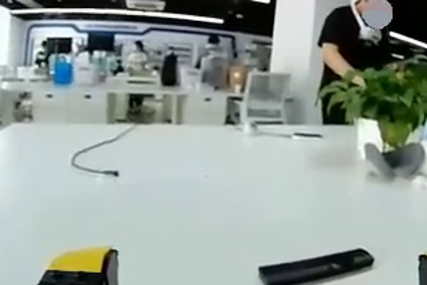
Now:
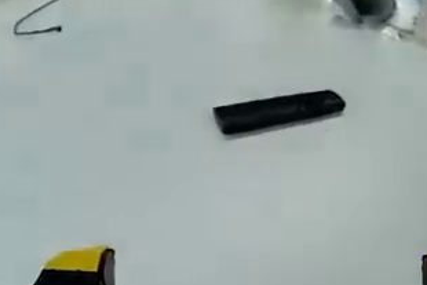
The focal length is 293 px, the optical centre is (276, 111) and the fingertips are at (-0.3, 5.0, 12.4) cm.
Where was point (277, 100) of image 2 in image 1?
[315, 260]
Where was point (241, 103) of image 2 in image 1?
[284, 263]
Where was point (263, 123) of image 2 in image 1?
[302, 278]
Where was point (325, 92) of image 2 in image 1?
[357, 251]
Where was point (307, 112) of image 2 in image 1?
[341, 268]
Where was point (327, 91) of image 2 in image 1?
[358, 250]
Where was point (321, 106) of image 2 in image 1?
[353, 263]
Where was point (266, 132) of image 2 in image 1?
out of view
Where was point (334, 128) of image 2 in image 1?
[365, 283]
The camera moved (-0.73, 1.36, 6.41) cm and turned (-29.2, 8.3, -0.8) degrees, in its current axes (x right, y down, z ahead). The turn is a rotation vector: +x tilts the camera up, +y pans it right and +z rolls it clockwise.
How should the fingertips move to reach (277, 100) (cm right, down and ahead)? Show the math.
In image 1: (315, 260)
Lens distortion: too large to triangulate
Estimated depth ≈ 32.0 cm
Right of the camera = (x - centre x) × depth / focal length = (277 - 276) × 32.0 / 293 = 0.1 cm
Down from the camera = (y - centre y) × depth / focal length = (100 - 111) × 32.0 / 293 = -1.2 cm
From the fingertips = (right, down, depth) - fingertips = (0.1, -1.2, 32.0) - (-0.3, 5.0, 12.4) = (0.4, -6.2, 19.6) cm
Would the fingertips close on that exact spot? no
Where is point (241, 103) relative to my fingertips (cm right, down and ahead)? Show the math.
In image 1: (284, 263)
Lens distortion: too large to triangulate
Estimated depth ≈ 30.4 cm
Right of the camera = (x - centre x) × depth / focal length = (241 - 276) × 30.4 / 293 = -3.6 cm
Down from the camera = (y - centre y) × depth / focal length = (103 - 111) × 30.4 / 293 = -0.8 cm
From the fingertips = (right, down, depth) - fingertips = (-3.6, -0.8, 30.4) - (-0.3, 5.0, 12.4) = (-3.3, -5.8, 18.0) cm
Would the fingertips close on that exact spot? no
